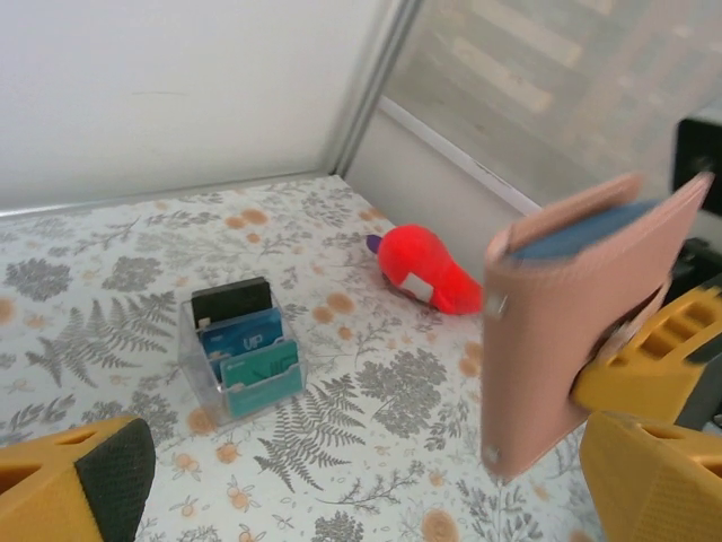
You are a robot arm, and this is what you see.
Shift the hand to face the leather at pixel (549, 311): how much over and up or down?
right 52 millimeters, up 8 millimeters

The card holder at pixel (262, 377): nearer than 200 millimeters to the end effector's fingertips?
no

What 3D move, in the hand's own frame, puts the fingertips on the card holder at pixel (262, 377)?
left 100 millimeters, down 217 millimeters, forward 288 millimeters

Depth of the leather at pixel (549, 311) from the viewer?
124 millimeters

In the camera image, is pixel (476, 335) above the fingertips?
yes

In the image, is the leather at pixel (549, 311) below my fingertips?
no

